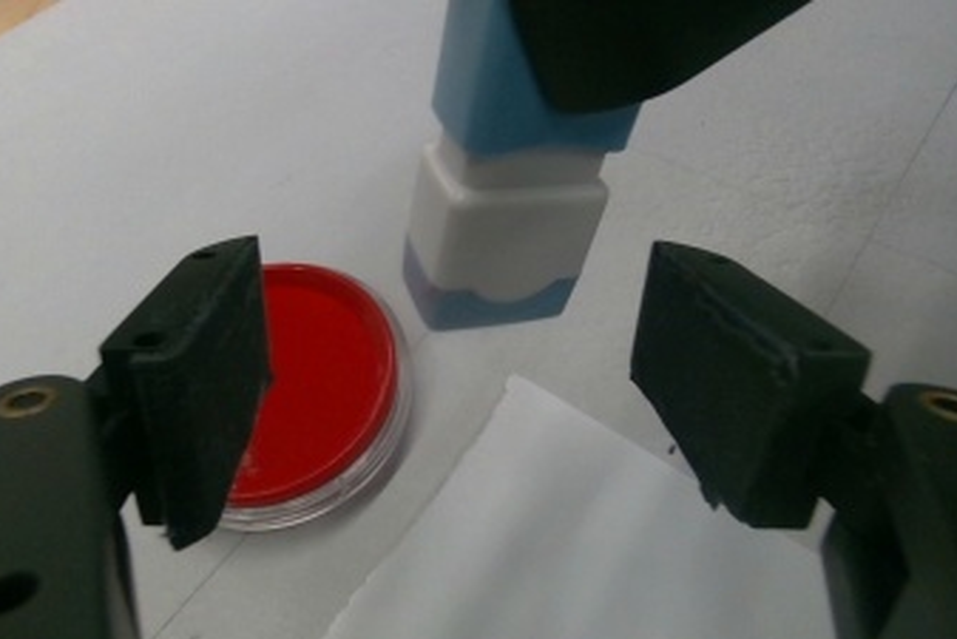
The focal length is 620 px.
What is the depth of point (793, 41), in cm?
25.2
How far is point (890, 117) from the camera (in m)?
0.223
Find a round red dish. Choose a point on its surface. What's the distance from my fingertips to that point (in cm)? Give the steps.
Where the fingertips would meet: at (439, 314), depth ≈ 10.8 cm
Round red dish: at (322, 370), depth ≈ 17.2 cm
Forward = object depth - fingertip depth = 17.2 - 10.8 = 6.4 cm
Right of the fingertips ≈ -3.0 cm
Down from the fingertips ≈ 1.3 cm
Straight-line distance = √(forward² + right² + down²) = √(6.4² + (-3.0)² + 1.3²) = 7.2 cm
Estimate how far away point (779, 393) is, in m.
0.073
